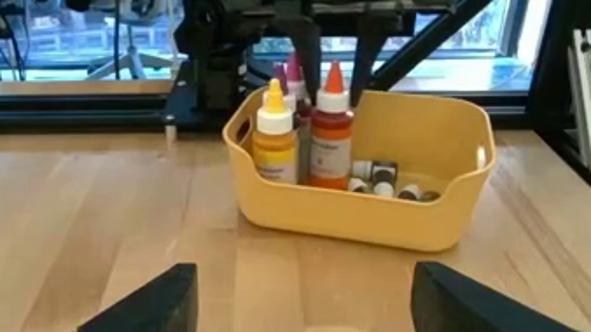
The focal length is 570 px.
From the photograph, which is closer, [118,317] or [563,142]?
[118,317]

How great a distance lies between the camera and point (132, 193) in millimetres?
516

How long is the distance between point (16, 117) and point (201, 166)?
23.8cm

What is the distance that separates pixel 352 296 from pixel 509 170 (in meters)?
0.26

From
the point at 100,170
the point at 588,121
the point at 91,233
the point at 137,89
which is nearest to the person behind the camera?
the point at 91,233

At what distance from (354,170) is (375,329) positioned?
7.42 inches

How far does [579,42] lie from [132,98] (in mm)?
492

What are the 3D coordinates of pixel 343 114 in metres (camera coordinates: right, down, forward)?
(0.037, -0.041, 0.460)

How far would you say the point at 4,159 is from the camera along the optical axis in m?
0.56

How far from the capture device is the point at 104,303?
1.254 feet

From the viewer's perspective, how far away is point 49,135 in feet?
2.02

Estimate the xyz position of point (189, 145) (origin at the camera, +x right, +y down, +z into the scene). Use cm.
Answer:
(-11.6, -2.2, 60.6)

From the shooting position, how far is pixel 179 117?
2.014 feet

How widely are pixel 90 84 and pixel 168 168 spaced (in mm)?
240

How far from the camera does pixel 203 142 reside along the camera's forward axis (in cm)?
61.2

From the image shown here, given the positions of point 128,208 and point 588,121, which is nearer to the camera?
point 128,208

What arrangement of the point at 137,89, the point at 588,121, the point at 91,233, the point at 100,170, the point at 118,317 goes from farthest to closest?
the point at 137,89 → the point at 588,121 → the point at 100,170 → the point at 91,233 → the point at 118,317

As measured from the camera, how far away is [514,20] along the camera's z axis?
3.06 m

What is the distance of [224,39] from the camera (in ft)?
1.90

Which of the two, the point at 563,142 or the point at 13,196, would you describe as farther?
the point at 563,142

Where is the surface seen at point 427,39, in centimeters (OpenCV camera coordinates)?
(13.4, -13.0, 60.5)

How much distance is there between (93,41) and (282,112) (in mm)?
2916

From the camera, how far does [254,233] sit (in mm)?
467
